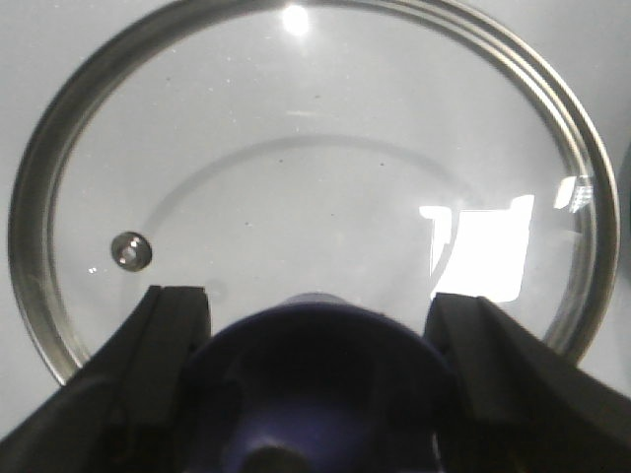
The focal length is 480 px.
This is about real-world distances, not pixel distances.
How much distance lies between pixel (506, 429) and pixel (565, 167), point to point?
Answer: Somewhere around 14.0 cm.
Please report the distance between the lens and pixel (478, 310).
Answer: It's roughly 10.8 cm from the lens.
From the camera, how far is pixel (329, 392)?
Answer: Around 9.9 cm.
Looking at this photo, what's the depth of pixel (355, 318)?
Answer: Roughly 9.5 cm from the viewpoint.
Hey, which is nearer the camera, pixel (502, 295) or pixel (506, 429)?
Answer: The closer one is pixel (506, 429).
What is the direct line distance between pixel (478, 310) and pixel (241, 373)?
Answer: My estimate is 5.3 cm.
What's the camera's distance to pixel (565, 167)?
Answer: It's roughly 19.4 cm from the lens.
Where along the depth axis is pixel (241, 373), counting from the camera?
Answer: It's roughly 9.7 cm from the lens.
